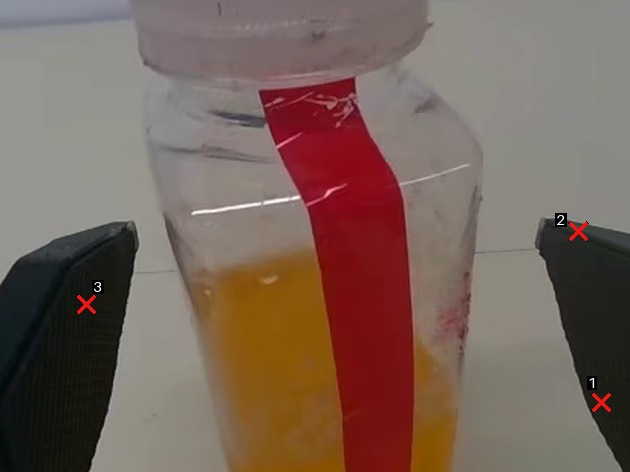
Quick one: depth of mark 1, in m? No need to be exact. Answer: 0.09
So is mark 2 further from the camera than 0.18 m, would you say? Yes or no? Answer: no
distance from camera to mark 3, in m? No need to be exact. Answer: 0.08
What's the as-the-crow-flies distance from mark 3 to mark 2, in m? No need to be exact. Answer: 0.07
